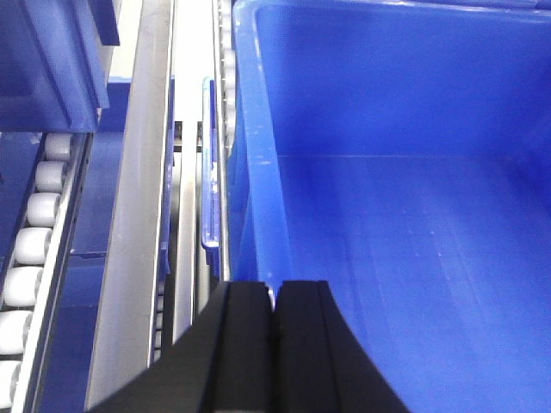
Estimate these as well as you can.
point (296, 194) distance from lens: 40.1 cm
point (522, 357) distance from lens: 33.2 cm
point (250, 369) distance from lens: 8.3 cm
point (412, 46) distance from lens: 32.9 cm
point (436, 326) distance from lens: 34.0 cm
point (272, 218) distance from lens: 19.7 cm
